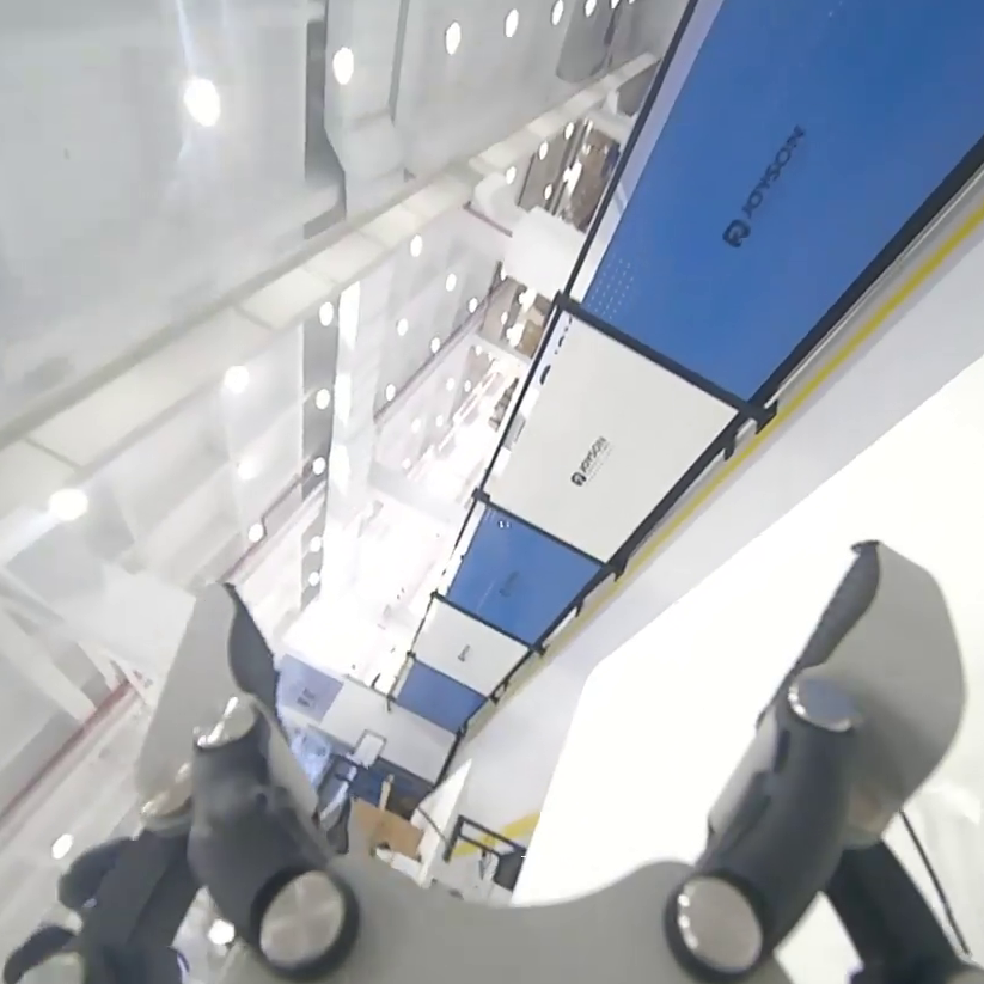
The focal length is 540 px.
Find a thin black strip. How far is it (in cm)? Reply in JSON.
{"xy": [566, 304], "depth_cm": 239.6}
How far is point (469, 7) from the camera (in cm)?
785.8
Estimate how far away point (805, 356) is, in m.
2.236
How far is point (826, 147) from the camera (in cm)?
177.4
